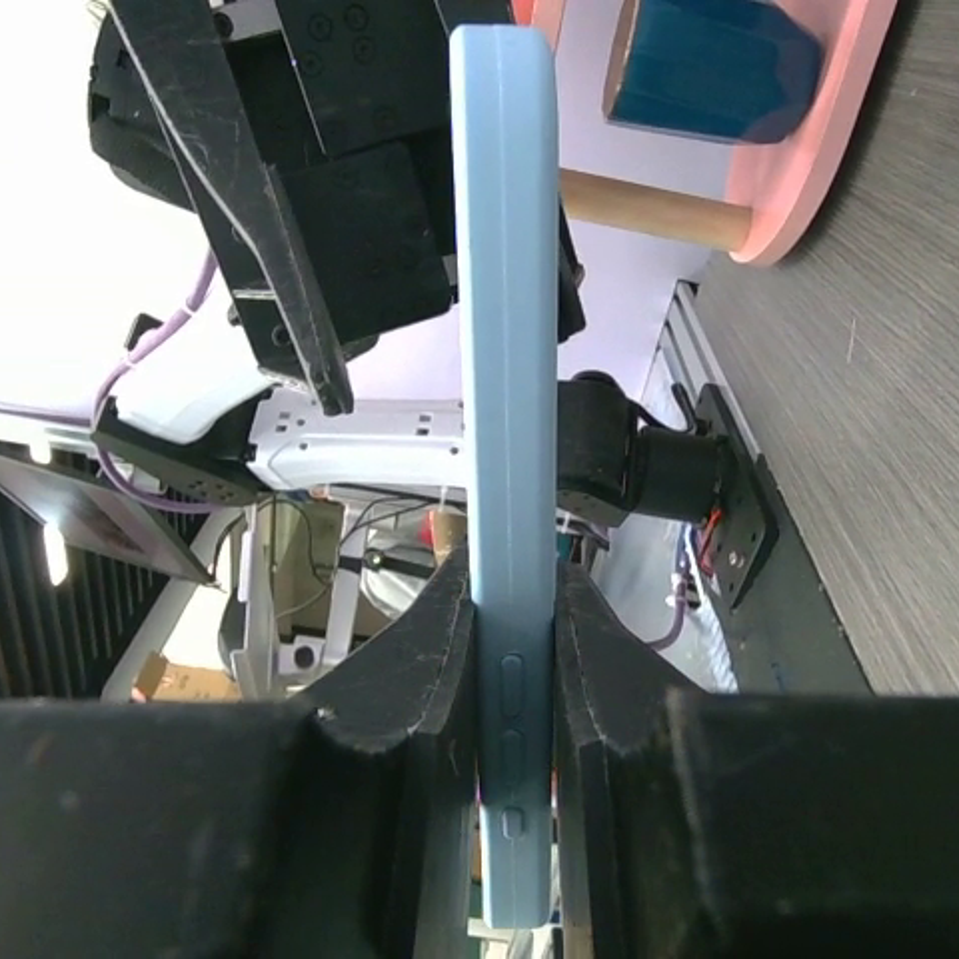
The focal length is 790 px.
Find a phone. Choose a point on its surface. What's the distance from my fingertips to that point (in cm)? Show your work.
Where the fingertips would meet: at (517, 573), depth ≈ 14.9 cm
Phone: at (500, 360), depth ≈ 9.6 cm
Forward = object depth - fingertip depth = 9.6 - 14.9 = -5.3 cm
Right of the fingertips ≈ -0.1 cm
Down from the fingertips ≈ -3.2 cm
Distance = sqrt(forward^2 + right^2 + down^2) = sqrt((-5.3)^2 + (-0.1)^2 + (-3.2)^2) = 6.2 cm
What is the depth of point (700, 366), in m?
0.675
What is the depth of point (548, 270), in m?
0.093
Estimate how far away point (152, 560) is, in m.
0.957
